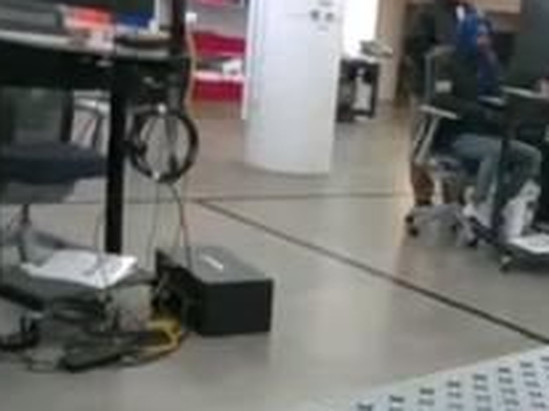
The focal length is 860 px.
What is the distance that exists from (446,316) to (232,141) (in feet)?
10.085

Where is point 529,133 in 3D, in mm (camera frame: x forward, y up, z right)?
(4609, 404, 1389)

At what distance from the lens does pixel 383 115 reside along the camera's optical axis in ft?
21.313

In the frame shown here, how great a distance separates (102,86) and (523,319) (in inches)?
75.06

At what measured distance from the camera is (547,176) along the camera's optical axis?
4.631m

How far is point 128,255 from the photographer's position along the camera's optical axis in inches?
145.89

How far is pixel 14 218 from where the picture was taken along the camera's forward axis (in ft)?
12.513

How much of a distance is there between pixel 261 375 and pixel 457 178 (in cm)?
226.6

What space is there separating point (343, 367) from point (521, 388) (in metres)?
2.735

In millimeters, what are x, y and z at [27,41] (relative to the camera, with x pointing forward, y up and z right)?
(2986, 495, -727)

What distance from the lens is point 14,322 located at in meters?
3.232

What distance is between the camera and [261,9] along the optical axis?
5.738 m

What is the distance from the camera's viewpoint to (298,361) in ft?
10.013

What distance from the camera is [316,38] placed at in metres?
5.728

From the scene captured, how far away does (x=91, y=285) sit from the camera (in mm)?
3321

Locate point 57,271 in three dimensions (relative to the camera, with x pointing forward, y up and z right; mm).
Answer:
(3410, -255, -764)
